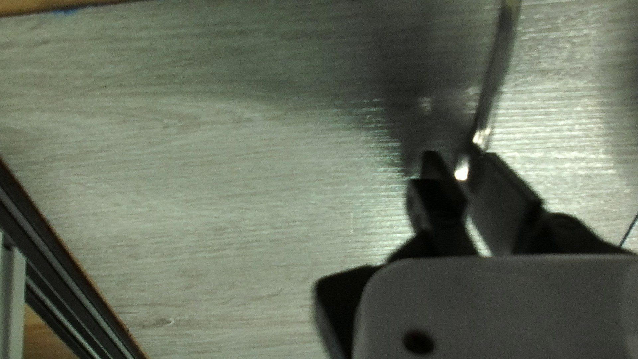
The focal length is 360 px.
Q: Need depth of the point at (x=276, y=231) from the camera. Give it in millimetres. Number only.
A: 181
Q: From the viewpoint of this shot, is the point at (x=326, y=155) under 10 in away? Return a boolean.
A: true
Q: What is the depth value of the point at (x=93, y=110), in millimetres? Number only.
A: 139
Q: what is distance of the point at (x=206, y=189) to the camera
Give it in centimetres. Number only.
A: 16.4
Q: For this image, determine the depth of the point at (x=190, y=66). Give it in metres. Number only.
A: 0.129
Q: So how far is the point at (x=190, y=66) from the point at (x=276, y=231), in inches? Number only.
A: 3.5
